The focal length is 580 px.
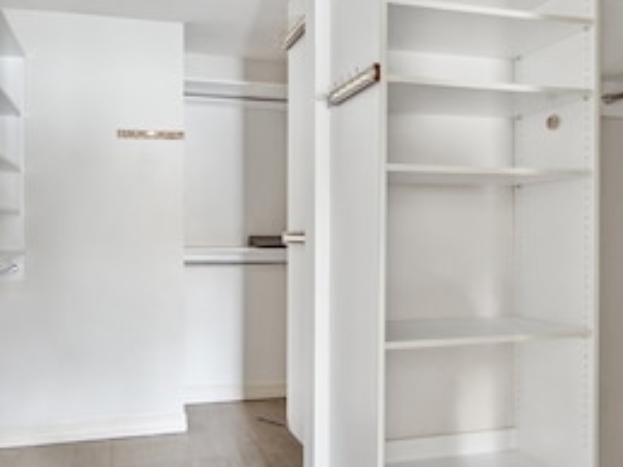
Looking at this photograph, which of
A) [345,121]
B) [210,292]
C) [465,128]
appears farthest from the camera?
[210,292]

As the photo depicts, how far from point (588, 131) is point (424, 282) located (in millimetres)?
798

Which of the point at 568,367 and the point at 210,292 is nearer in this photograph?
the point at 568,367

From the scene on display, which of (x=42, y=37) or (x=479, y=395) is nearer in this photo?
(x=479, y=395)

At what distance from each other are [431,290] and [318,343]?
1.85 ft

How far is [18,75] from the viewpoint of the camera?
316cm

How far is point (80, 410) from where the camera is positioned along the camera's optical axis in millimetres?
3245

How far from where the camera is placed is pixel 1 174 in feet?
9.92

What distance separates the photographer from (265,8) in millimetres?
3334

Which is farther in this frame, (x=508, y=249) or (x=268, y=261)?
(x=268, y=261)

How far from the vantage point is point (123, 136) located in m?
3.33

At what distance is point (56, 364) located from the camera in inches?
126

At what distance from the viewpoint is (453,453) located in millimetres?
2319

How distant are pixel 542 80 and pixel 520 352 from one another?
3.44ft

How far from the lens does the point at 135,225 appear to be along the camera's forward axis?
3372 millimetres

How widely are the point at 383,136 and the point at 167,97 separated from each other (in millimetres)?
2082

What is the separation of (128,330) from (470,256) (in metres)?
2.04

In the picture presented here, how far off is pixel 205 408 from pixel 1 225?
179cm

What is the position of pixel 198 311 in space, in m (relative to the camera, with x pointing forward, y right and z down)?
(4.11, -0.83, 0.57)

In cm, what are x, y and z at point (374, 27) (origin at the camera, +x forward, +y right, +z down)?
(173, 18, -61)

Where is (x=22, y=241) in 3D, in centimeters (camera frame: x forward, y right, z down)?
(314, -161, 5)

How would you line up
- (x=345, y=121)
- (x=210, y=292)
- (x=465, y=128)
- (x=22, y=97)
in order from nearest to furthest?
(x=345, y=121) → (x=465, y=128) → (x=22, y=97) → (x=210, y=292)

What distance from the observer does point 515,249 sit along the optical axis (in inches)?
94.1
